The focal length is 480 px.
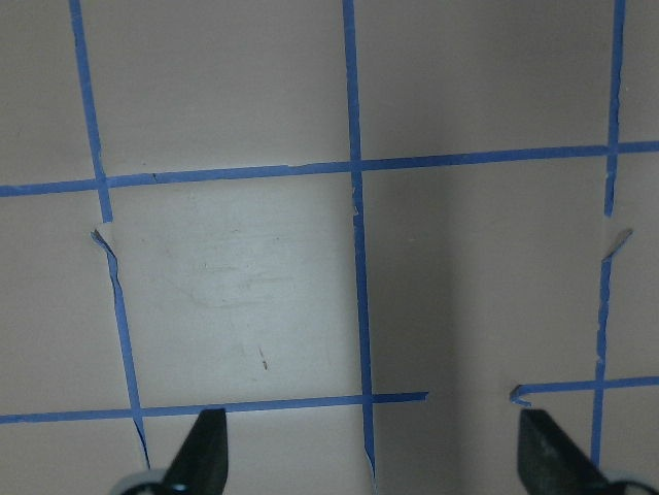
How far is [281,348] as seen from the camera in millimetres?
488

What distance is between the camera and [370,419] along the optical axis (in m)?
0.50

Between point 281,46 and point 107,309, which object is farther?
point 107,309

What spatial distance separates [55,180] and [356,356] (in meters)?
0.34

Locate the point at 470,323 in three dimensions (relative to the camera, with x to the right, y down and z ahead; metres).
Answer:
(0.139, 0.075, 0.483)

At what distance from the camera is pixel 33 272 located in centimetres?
47.2

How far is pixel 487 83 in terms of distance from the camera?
0.44m

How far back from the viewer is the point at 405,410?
0.50 metres

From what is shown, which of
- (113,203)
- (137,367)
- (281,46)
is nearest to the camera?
(281,46)

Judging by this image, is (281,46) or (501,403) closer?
(281,46)

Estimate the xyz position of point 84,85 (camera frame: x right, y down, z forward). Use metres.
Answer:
(-0.227, -0.151, 0.437)

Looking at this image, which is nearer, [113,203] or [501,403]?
[113,203]

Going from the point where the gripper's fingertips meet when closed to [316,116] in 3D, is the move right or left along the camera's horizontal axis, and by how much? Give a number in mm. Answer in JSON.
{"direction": "left", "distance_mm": 27}

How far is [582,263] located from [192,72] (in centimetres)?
41.5

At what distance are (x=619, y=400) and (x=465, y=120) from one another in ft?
1.10

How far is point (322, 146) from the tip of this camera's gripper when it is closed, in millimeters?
327

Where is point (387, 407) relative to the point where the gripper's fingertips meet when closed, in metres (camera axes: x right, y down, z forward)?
(0.046, 0.109, 0.341)

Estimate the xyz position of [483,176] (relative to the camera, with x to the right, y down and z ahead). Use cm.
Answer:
(14.4, -6.9, 45.4)

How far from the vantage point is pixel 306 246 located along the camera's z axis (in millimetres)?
467

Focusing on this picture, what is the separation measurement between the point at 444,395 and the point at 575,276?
0.584 ft

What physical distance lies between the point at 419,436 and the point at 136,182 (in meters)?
0.39

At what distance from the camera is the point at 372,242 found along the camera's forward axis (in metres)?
0.47

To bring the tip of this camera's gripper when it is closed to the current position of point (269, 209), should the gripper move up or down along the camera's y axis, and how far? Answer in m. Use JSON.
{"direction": "up", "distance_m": 0.096}

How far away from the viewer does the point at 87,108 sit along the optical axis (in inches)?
17.38

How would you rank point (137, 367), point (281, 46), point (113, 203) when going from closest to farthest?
point (281, 46) → point (113, 203) → point (137, 367)

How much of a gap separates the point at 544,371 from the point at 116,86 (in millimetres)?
503

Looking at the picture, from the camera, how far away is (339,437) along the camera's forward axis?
0.51m
